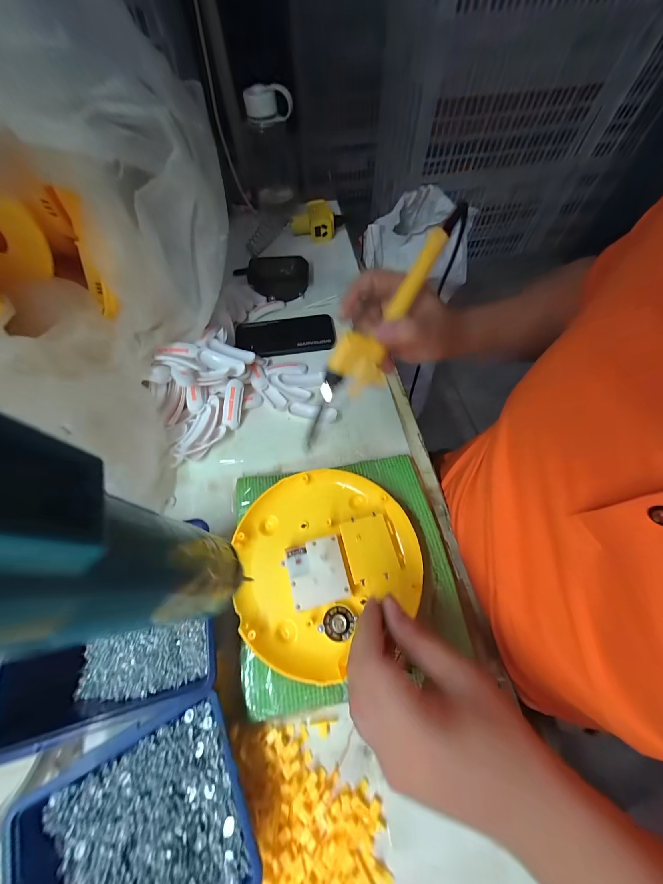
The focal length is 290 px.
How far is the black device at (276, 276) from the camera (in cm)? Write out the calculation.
Opposite edges: (233, 275), (309, 275)
Real size across the view ≈ 13.7 cm
Size in pixels = 309 − 233 = 76 px
Distance = focal length × real size ÷ size in pixels = 290 × 13.7 ÷ 76 = 52.3 cm
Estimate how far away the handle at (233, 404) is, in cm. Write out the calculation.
Opposite edges: (236, 378), (230, 430)
Real size across the view ≈ 7.2 cm
Size in pixels = √((236 − 230)² + (430 − 378)²) = 52 px
Distance = focal length × real size ÷ size in pixels = 290 × 7.2 ÷ 52 = 40.2 cm
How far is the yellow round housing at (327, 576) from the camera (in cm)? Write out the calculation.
Opposite edges: (327, 468), (327, 685)
Real size across the view ≈ 22.0 cm
Size in pixels = 685 − 468 = 217 px
Distance = focal length × real size ÷ size in pixels = 290 × 22.0 ÷ 217 = 29.4 cm
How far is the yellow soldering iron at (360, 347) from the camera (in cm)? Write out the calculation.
Opposite edges: (465, 202), (307, 450)
Real size across the view ≈ 25.0 cm
Size in pixels = √((465 − 307)² + (450 − 202)²) = 294 px
Distance = focal length × real size ÷ size in pixels = 290 × 25.0 ÷ 294 = 24.7 cm
